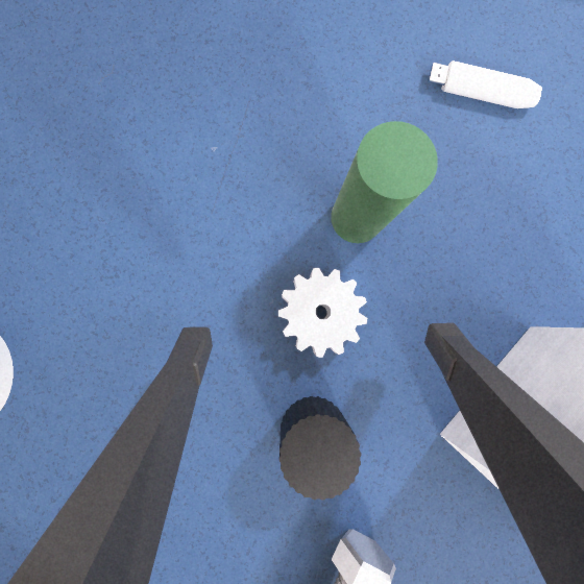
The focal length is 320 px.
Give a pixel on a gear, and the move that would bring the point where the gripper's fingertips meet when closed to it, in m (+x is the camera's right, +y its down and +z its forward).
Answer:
(338, 312), offset (0.008, -0.007, 0.011)

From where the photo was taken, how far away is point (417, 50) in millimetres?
140

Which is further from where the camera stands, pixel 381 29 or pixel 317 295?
pixel 381 29

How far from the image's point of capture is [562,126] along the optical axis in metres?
0.138

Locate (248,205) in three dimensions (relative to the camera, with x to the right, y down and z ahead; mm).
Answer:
(-18, -35, 132)

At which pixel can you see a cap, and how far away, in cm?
(318, 448), 10.0 cm

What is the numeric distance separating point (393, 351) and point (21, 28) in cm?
20.7

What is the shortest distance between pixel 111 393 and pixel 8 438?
41mm

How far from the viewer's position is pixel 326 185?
0.134 meters

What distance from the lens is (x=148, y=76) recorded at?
0.136 meters

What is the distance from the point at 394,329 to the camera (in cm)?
12.9

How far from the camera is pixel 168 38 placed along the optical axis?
0.138m

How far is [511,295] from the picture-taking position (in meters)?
0.131

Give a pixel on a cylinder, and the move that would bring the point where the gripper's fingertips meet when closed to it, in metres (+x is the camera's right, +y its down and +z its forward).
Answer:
(383, 179), offset (0.015, -0.044, -0.021)

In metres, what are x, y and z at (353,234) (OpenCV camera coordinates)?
(0.023, -0.022, 0.121)

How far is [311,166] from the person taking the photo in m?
0.134

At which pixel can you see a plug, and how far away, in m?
[486, 84], 0.132 m

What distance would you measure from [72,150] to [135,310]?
72 millimetres

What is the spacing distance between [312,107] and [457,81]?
6.0 centimetres
